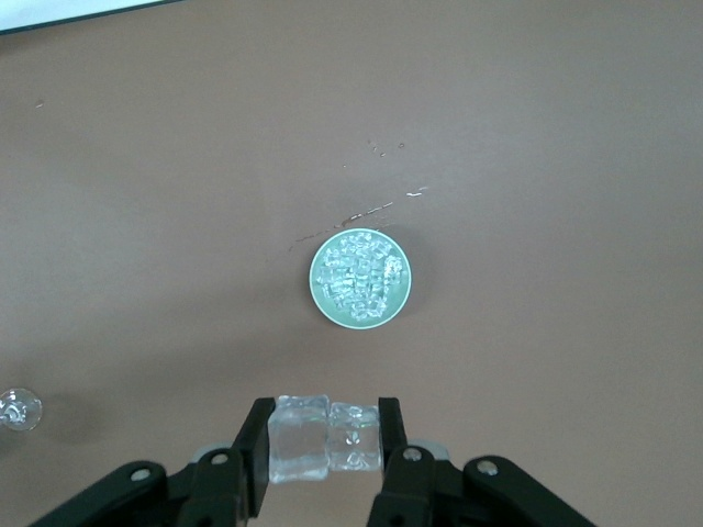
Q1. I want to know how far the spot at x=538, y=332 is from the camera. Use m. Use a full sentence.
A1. Along the camera's viewing axis, the spot at x=538, y=332 is 0.620 m out.

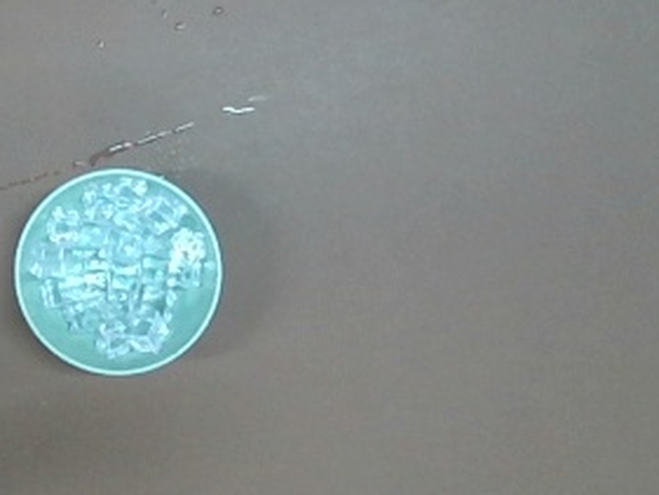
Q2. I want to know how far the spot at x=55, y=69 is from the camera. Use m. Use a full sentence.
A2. Along the camera's viewing axis, the spot at x=55, y=69 is 0.609 m out.

